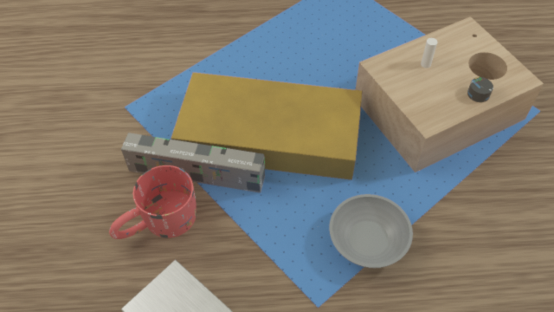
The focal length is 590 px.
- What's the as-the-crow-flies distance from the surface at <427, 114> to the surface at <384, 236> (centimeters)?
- Approx. 16.3 centimeters.
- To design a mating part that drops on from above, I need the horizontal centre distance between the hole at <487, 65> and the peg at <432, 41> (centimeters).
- Approx. 8.3 centimeters.
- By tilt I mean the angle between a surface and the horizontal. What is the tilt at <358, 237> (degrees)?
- Approx. 0°.
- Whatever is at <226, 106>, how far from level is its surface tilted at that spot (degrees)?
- Approx. 0°.
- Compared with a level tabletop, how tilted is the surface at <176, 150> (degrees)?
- Approx. 0°.
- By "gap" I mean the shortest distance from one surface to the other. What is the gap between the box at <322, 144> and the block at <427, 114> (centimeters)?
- Approx. 0.8 centimeters.
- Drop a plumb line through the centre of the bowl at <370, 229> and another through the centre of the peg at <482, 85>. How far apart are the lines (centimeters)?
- Approx. 22.9 centimeters.
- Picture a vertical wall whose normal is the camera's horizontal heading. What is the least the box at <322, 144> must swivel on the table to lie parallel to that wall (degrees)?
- Approx. 9°.
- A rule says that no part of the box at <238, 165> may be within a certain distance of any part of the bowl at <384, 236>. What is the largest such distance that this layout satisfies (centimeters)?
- Approx. 10.1 centimeters.
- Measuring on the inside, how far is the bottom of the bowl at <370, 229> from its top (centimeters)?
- Approx. 2.2 centimeters.
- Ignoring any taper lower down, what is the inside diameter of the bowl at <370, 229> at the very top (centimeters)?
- Approx. 9.2 centimeters.
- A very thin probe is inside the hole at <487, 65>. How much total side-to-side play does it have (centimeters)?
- Approx. 5.2 centimeters.
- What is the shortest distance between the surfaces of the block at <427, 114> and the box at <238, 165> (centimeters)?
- Approx. 17.8 centimeters.
